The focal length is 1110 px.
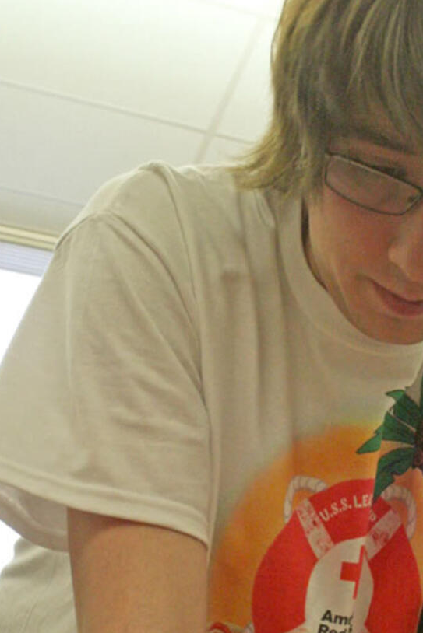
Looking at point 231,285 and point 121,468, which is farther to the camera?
point 231,285

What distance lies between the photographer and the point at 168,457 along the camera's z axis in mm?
713

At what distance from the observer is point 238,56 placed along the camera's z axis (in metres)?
3.42

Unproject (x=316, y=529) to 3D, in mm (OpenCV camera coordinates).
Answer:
(78, 159, 812)

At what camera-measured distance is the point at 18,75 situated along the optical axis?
351 centimetres

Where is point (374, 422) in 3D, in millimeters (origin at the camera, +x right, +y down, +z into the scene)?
(126, 82, 848)

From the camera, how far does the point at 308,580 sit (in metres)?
0.80

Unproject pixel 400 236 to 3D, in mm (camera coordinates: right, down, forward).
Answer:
(125, -52, 739)

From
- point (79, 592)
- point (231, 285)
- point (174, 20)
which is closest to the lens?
point (79, 592)

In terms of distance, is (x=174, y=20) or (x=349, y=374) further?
(x=174, y=20)

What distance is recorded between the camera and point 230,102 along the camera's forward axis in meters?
3.60

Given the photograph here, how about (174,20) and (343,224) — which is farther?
(174,20)

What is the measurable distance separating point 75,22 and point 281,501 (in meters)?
2.74

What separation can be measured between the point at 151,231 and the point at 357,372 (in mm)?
193

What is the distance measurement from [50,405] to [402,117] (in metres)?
0.29

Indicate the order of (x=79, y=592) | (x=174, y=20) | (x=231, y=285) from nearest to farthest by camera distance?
(x=79, y=592) < (x=231, y=285) < (x=174, y=20)

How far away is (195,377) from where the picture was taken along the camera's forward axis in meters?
0.78

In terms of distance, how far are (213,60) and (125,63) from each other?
0.88ft

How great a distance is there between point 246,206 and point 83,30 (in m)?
2.62

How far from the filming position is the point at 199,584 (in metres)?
0.69

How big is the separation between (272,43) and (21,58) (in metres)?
2.73

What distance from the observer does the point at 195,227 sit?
0.82m

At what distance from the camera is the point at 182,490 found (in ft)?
2.31
